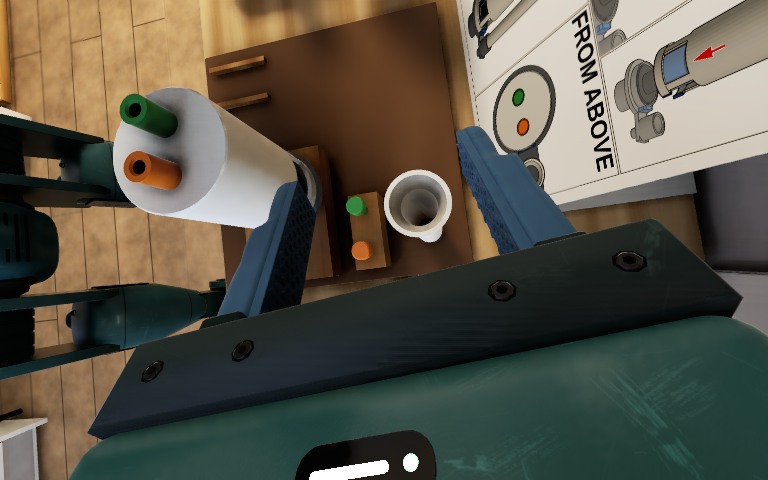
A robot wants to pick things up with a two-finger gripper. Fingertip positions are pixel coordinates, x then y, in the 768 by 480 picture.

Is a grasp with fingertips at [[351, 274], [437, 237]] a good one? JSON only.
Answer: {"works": false, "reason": "finger_hits_object"}

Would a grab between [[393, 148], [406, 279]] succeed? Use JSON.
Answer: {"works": true}

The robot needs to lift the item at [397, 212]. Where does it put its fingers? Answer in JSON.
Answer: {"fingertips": [[378, 230], [465, 190]]}

